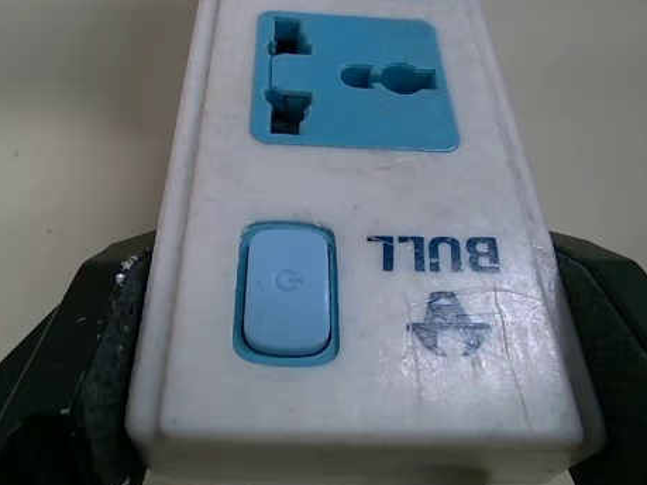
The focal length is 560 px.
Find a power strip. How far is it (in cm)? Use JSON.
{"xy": [355, 329], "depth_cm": 6.9}
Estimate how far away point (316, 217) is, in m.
0.08
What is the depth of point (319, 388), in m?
0.06
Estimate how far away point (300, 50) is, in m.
0.10
